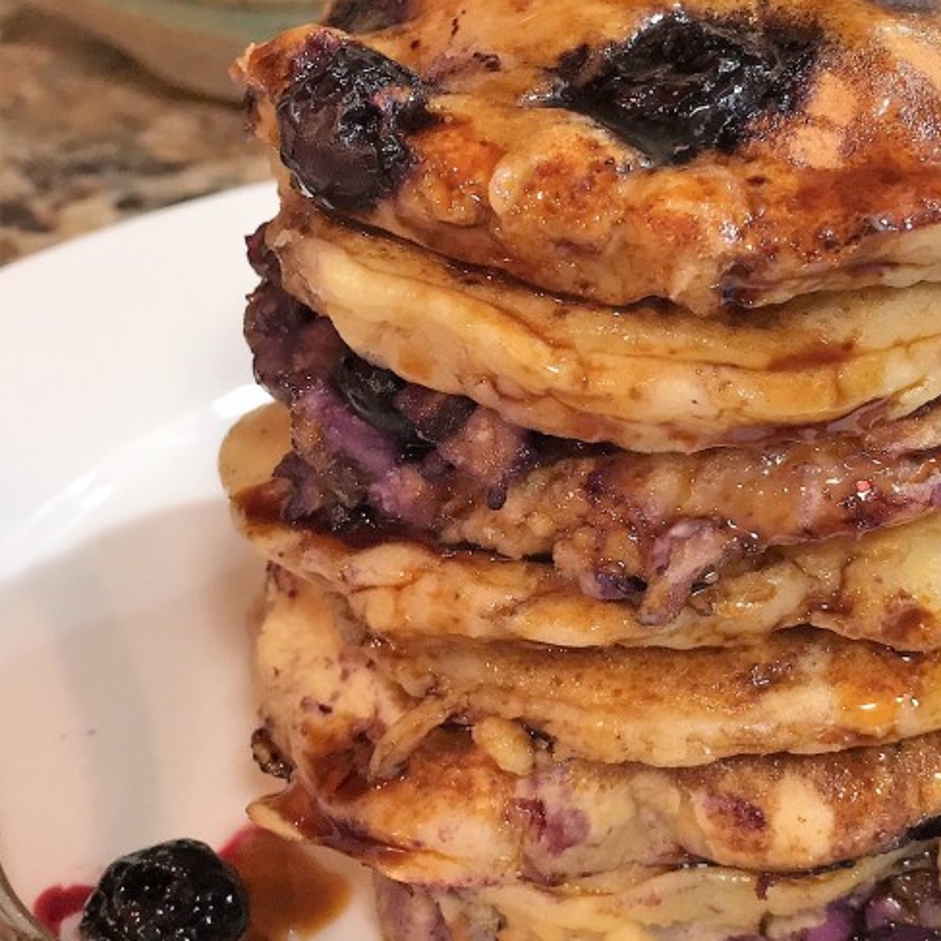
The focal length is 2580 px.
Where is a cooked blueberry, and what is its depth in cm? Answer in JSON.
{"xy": [688, 80], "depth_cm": 18.1}
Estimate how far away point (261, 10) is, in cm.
31.0
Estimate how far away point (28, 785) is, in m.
0.213
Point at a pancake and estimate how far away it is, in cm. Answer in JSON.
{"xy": [750, 85], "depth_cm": 18.1}
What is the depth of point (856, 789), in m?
0.196
